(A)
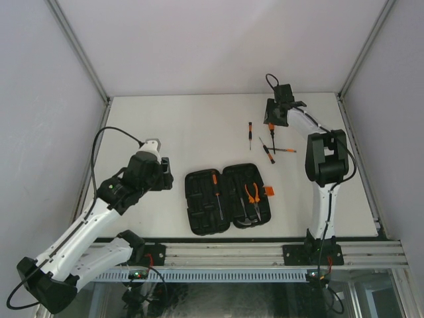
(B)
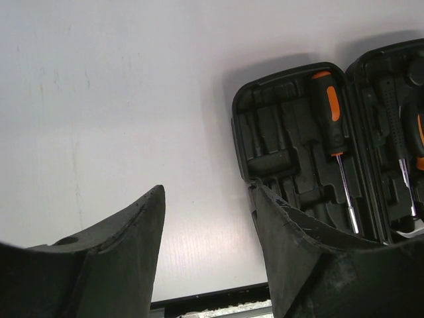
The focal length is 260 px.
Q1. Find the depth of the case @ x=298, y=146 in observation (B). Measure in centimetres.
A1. approx. 29.9 cm

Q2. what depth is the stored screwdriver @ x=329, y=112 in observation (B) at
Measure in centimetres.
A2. approx. 29.3 cm

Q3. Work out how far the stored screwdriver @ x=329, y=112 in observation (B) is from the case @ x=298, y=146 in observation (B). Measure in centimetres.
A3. approx. 5.1 cm

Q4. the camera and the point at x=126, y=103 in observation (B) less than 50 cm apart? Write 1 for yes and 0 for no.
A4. 1

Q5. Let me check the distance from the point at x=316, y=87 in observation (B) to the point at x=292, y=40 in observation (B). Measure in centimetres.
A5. approx. 7.0 cm

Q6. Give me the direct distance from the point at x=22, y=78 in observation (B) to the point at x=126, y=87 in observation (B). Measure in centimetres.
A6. approx. 10.9 cm

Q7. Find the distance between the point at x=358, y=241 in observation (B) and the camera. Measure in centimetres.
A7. approx. 7.0 cm

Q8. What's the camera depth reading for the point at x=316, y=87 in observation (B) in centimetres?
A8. approx. 29.5 cm

